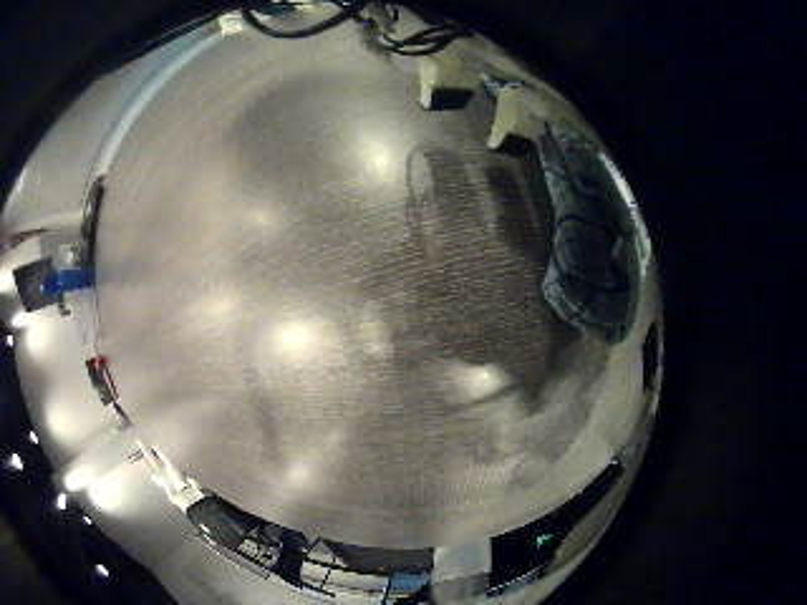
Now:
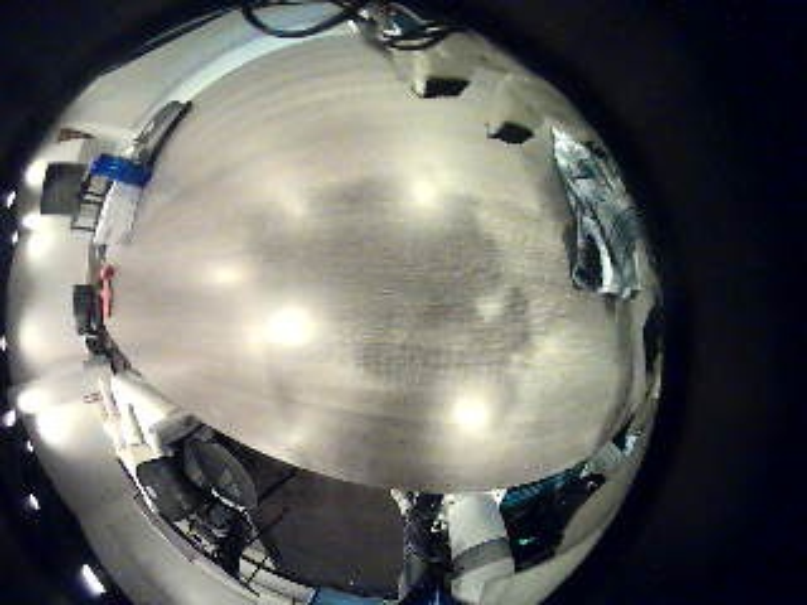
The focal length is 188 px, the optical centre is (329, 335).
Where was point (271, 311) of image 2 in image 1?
[183, 417]
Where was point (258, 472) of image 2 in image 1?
hidden
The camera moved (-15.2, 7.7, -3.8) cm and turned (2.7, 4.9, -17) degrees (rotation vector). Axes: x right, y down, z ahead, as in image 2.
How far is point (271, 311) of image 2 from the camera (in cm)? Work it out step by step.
Same point in image 1: (183, 417)
Lens distortion: too large to triangulate
Depth by eye ≈ 19.9 cm
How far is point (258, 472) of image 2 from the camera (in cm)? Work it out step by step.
Same point in image 1: hidden, so can't triangulate
Depth by eye ≈ 132.5 cm
